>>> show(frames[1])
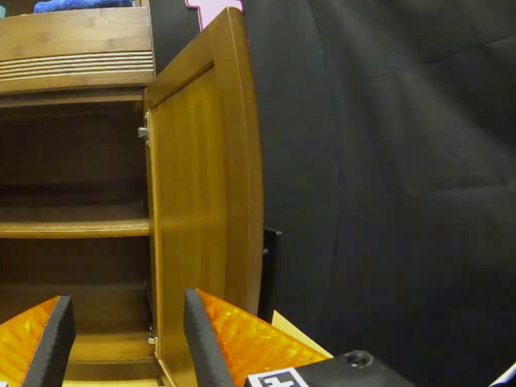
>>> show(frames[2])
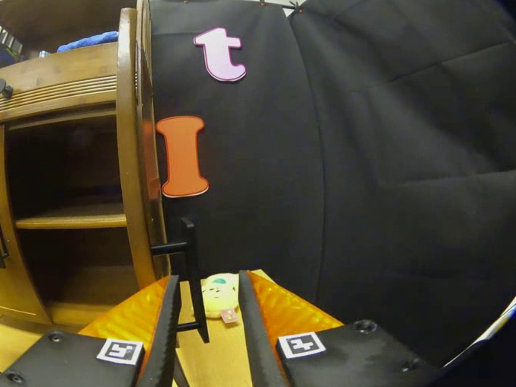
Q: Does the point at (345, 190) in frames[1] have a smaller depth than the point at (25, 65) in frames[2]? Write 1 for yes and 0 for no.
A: 0
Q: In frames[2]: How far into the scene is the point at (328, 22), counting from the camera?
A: 83.9 centimeters.
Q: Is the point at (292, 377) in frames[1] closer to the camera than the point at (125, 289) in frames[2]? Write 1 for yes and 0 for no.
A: 1
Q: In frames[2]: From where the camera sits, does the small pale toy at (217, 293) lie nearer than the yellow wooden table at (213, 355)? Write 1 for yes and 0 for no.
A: 0
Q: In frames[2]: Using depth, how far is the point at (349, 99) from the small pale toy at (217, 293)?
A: 92.1 centimeters.
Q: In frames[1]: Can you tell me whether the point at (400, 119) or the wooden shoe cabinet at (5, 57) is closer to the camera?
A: The wooden shoe cabinet at (5, 57).
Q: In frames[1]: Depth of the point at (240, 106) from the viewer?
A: 21.9 centimeters.
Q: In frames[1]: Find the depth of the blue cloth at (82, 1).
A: 42.1 centimeters.
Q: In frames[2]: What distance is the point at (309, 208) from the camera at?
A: 103.9 centimeters.
